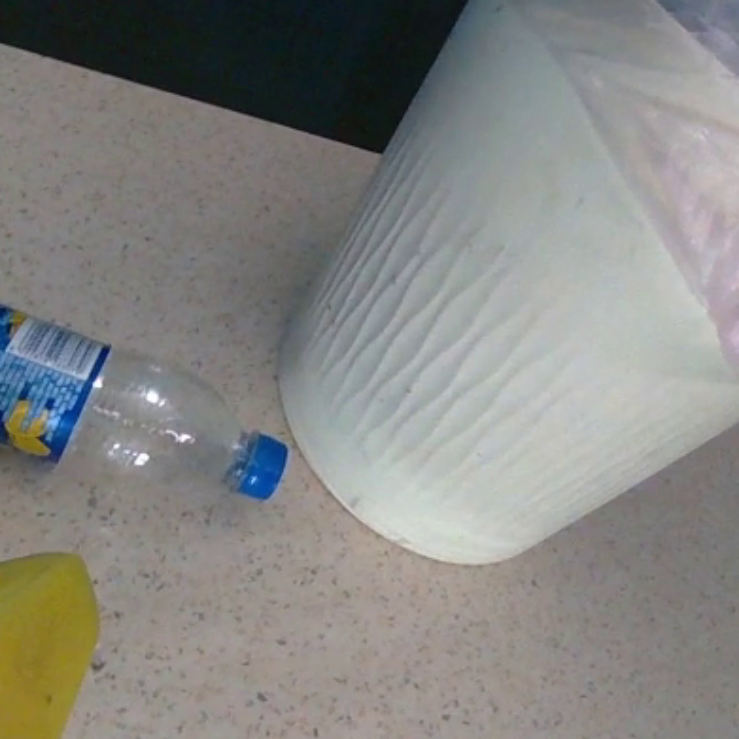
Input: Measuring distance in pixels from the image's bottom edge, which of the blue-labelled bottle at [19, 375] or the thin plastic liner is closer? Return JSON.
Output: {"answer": "the blue-labelled bottle"}
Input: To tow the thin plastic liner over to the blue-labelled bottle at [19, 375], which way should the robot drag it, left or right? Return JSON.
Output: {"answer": "left"}
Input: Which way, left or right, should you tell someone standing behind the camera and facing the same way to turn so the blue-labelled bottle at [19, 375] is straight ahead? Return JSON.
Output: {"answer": "left"}
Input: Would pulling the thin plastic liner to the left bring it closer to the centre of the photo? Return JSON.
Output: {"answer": "yes"}
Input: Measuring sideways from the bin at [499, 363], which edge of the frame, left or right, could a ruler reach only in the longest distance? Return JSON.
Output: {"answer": "left"}
